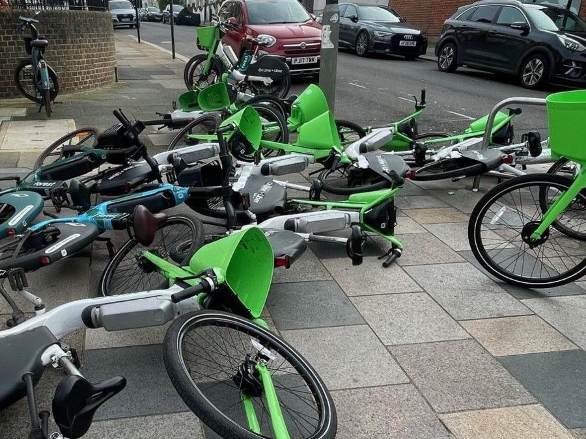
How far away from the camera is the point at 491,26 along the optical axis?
39.5 feet

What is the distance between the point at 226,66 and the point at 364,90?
331cm

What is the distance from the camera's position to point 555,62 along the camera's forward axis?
409 inches

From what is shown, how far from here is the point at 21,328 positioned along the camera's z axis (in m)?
2.25

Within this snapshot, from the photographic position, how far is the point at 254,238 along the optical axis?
2.47 meters

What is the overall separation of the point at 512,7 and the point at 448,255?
1003cm

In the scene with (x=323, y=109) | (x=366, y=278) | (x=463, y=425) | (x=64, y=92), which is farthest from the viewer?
(x=64, y=92)

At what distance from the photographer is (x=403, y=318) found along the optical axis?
3.08 m

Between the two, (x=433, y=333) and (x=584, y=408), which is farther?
(x=433, y=333)

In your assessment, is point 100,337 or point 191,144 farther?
point 191,144

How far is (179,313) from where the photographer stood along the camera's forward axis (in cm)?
248

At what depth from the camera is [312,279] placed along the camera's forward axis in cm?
351

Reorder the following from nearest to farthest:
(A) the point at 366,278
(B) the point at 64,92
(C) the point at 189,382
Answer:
(C) the point at 189,382 → (A) the point at 366,278 → (B) the point at 64,92

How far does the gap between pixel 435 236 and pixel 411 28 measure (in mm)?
12771

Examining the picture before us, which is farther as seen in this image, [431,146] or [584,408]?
[431,146]

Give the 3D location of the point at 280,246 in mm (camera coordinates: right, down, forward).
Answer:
(-72, 155, 3050)

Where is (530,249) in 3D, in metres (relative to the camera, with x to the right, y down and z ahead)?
(1.76, 0.22, 3.81)

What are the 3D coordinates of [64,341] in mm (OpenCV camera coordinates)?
(-1191, 636, 2785)

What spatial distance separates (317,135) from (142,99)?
5509 millimetres

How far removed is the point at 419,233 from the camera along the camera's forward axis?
14.2 ft

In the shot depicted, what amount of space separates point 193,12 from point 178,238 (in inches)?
1520

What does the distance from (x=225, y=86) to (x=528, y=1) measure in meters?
12.9

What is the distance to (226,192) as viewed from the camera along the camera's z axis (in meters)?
3.35
